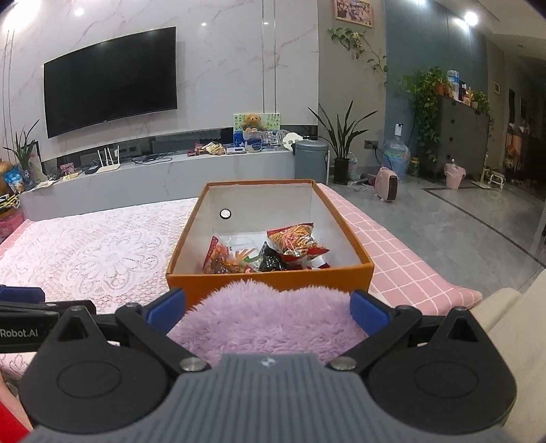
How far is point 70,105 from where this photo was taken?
140.2 cm

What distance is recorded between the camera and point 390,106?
6.982ft

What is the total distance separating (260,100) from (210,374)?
215.6cm

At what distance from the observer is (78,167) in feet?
5.723

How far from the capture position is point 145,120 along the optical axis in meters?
1.743

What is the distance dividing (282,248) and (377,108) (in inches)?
92.65

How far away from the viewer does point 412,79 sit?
2005 mm

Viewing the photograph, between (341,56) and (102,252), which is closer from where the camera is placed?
(102,252)

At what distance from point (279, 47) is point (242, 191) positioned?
74.13 inches

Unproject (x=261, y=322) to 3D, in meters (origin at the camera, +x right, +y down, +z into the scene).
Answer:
(-0.004, 0.049, 0.131)

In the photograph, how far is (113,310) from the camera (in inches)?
13.07

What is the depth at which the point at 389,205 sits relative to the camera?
174.8 centimetres

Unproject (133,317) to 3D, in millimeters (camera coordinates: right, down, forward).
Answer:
(-47, 30, 77)

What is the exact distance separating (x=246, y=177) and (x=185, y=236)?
166.4 centimetres

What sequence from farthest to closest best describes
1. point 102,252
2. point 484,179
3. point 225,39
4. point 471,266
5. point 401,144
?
point 484,179
point 401,144
point 225,39
point 471,266
point 102,252

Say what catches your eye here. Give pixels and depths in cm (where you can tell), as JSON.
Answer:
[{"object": "snack packets", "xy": [273, 252], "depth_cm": 38.7}, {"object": "pink checked table", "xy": [402, 258], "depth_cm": 45.0}, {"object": "fluffy lilac fabric", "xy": [263, 320], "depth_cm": 13.2}, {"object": "orange box", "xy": [270, 282]}]

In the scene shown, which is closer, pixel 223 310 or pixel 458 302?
pixel 223 310

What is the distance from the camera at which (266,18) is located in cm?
156.4
